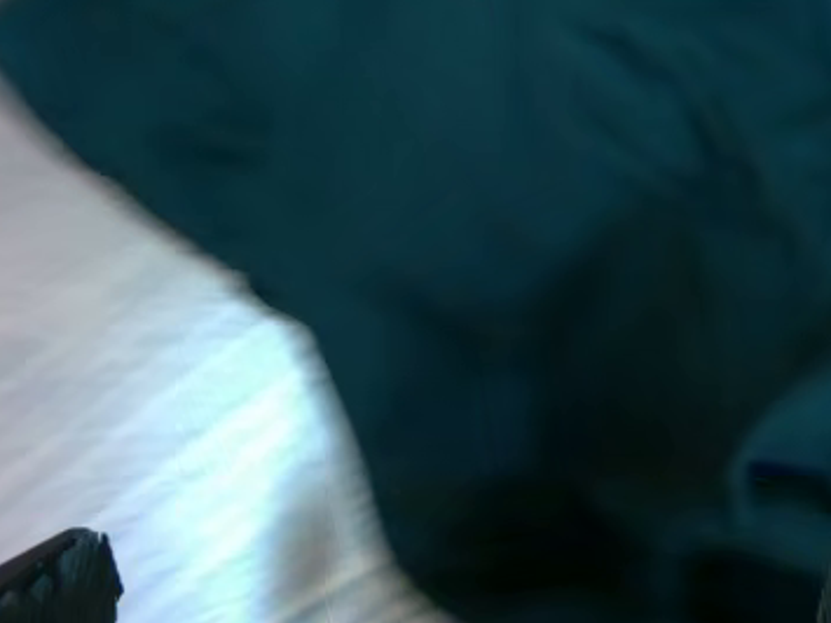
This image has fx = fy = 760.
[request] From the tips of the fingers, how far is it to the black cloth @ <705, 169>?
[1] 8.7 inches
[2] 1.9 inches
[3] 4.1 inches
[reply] [1]
